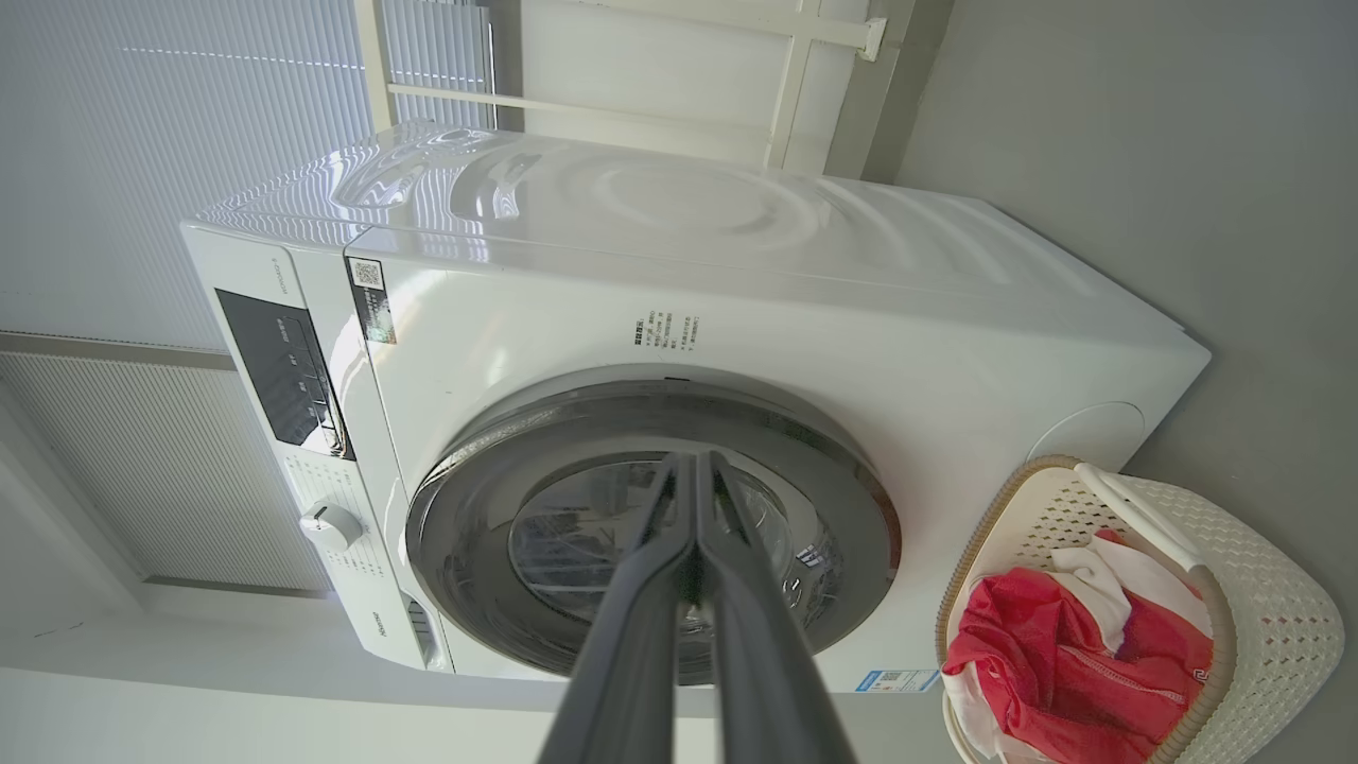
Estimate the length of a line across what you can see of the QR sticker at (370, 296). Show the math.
Real size ≈ 6.5 cm
Opposite edges: (362, 258), (380, 342)
Apparent size = sqrt((380 - 362)^2 + (342 - 258)^2) = 86 px
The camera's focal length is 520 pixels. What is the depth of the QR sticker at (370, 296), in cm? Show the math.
Distance from the camera = focal length * real size / apparent size = 520 * 6.5 / 86 = 39.3 cm
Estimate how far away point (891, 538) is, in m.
0.497
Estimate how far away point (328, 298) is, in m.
0.395
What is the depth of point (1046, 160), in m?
0.681
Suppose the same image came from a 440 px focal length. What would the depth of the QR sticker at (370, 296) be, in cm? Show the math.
Distance from the camera = focal length * real size / apparent size = 440 * 6.5 / 86 = 33.3 cm
